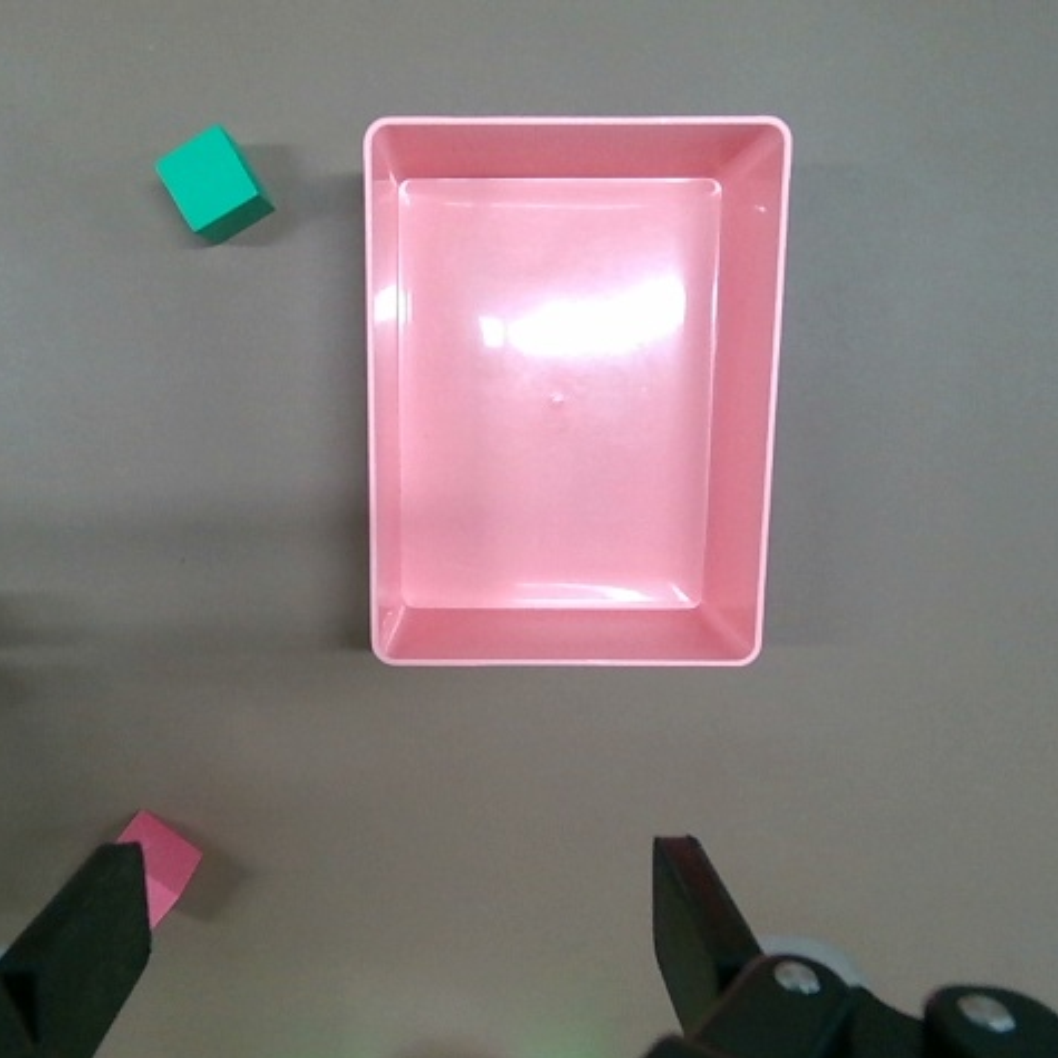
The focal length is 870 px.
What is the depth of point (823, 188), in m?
0.58
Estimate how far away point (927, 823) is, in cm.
65.6
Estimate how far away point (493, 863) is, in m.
0.67
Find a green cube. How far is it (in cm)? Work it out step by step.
Location: (212, 183)
Opposite edges: (178, 208), (248, 165)
Size in pixels = √((248 - 178)² + (208 - 165)²) = 82 px
True size ≈ 5.2 cm
Depth = focal length × true size / size in pixels = 870 × 5.2 / 82 = 55.2 cm
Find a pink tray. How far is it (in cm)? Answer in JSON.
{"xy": [578, 272], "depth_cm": 58.9}
